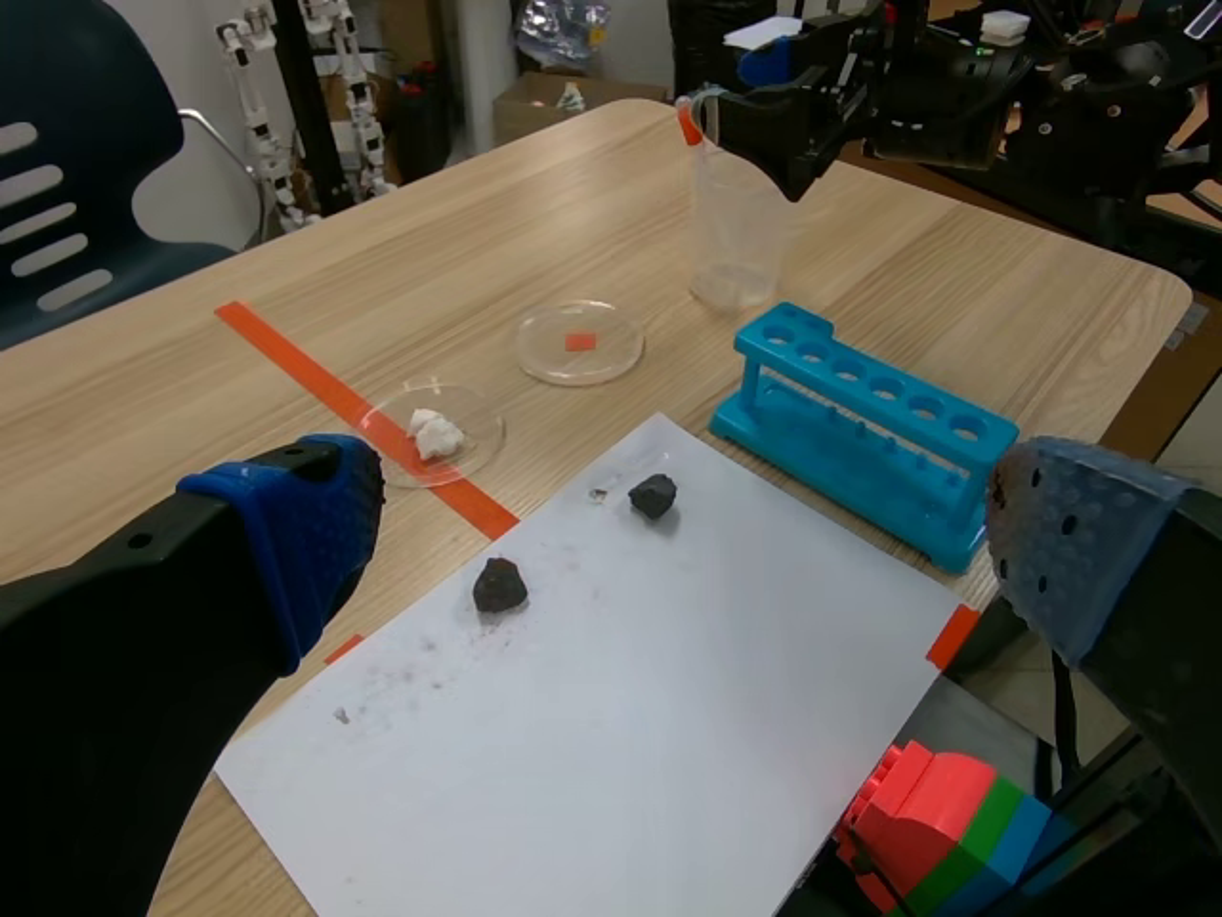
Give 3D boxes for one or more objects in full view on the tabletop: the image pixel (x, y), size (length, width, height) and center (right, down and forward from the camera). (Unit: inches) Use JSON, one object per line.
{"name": "blue test tube rack", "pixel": [915, 459], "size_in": [6.3, 2.7, 3.1], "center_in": [5.6, -0.7, 16.4]}

